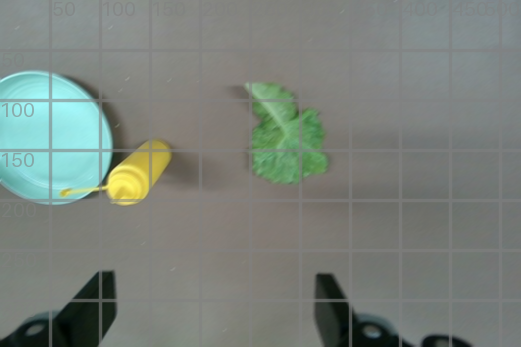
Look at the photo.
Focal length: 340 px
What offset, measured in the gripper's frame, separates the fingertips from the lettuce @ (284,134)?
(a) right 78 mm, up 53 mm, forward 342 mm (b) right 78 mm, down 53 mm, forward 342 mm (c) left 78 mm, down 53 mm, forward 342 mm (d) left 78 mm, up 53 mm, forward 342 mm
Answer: a
